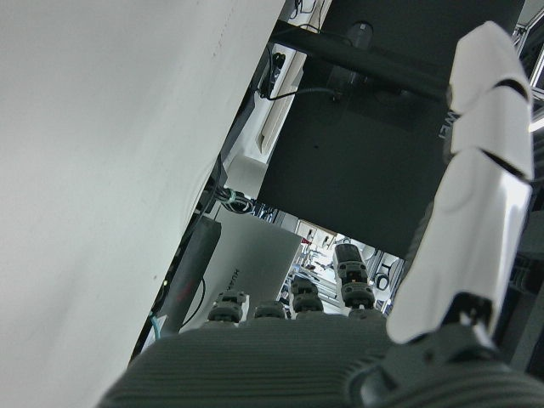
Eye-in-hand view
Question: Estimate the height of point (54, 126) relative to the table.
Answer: 0.0 cm.

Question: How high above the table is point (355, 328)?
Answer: 18.5 cm.

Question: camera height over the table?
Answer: 17.0 cm.

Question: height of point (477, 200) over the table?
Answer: 19.7 cm.

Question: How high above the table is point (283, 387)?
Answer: 17.4 cm.

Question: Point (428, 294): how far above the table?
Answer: 19.5 cm.

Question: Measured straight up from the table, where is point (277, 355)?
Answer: 17.0 cm.

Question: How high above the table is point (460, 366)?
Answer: 20.1 cm.

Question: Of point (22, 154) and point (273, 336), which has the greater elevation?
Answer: Point (273, 336).

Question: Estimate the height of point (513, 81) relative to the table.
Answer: 20.0 cm.

